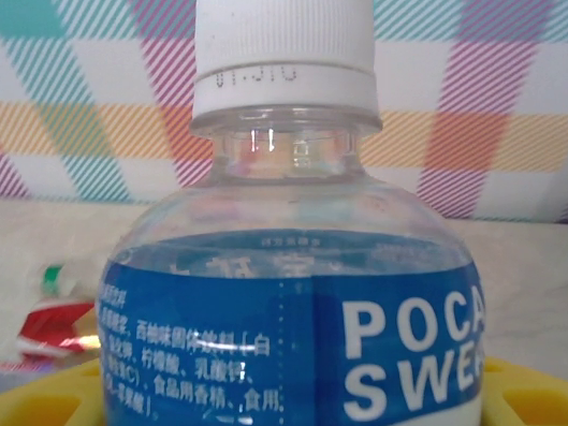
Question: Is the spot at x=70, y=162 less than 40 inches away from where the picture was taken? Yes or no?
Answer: yes

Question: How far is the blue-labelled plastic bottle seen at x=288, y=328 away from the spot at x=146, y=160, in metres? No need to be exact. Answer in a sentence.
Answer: The straight-line distance between the blue-labelled plastic bottle seen at x=288, y=328 and the spot at x=146, y=160 is 0.60 metres.

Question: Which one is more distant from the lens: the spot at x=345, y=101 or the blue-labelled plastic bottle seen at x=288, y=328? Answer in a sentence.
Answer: Ranking the spot at x=345, y=101 and the blue-labelled plastic bottle seen at x=288, y=328 by depth, the farther comes out as the spot at x=345, y=101.

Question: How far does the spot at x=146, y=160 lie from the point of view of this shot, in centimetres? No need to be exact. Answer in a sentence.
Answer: The range from the camera to the spot at x=146, y=160 is 61 centimetres.

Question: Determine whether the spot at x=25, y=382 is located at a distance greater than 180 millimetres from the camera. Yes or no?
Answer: yes

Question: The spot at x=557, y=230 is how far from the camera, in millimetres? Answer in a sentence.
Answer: The camera sees the spot at x=557, y=230 at a depth of 592 millimetres.

